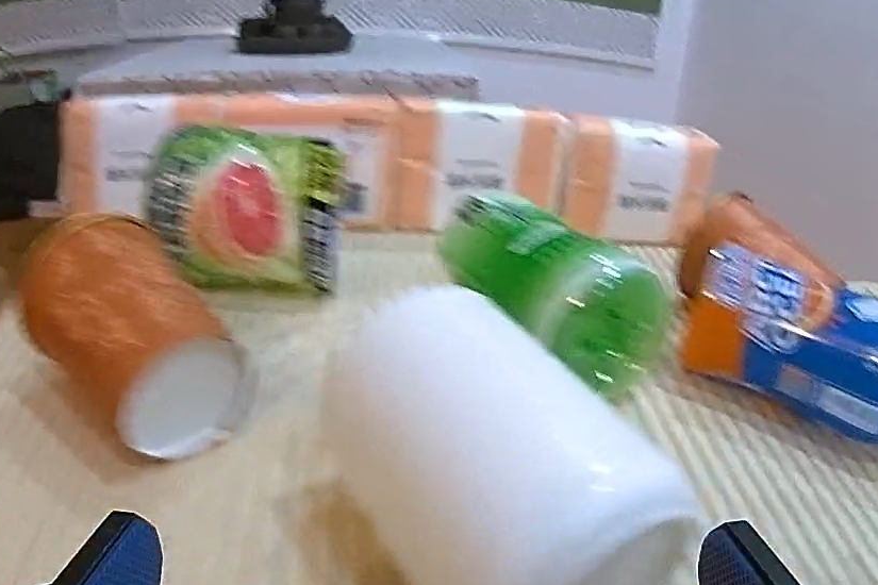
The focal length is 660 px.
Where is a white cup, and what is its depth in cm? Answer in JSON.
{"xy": [519, 504], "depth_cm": 13.6}
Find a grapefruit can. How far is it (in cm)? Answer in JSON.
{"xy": [242, 207], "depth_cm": 29.8}
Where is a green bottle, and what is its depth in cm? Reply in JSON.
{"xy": [578, 294], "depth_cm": 24.4}
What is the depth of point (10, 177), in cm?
116.6
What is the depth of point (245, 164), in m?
0.300
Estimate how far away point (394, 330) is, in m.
0.183
